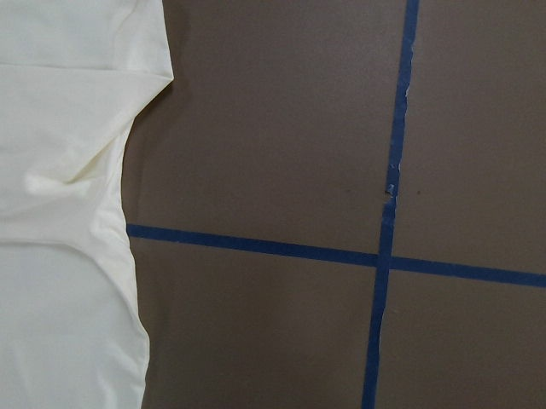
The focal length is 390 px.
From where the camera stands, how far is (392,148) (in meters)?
0.314

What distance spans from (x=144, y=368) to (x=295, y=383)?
0.386 ft

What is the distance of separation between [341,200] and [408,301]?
0.093 metres

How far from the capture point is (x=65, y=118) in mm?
326

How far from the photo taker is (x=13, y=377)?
310 millimetres

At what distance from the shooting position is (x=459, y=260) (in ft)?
1.004

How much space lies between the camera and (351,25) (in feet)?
1.058

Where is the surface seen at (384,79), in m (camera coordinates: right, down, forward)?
(0.089, -0.100, 0.318)

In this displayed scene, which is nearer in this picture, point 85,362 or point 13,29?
point 85,362

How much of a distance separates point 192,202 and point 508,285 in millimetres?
255

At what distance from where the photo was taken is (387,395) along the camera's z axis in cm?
30.1

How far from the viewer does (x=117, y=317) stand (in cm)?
30.6

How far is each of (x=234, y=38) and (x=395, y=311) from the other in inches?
10.03

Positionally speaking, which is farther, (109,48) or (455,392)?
(109,48)

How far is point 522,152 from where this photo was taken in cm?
31.0

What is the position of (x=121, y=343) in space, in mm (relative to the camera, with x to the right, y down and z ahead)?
(-118, 109, 306)

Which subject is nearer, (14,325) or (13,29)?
(14,325)

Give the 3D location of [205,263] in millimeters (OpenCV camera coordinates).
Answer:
(-55, 48, 314)

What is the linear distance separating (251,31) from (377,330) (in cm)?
26.1

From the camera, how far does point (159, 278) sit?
31.5cm

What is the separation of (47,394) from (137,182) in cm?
18.1
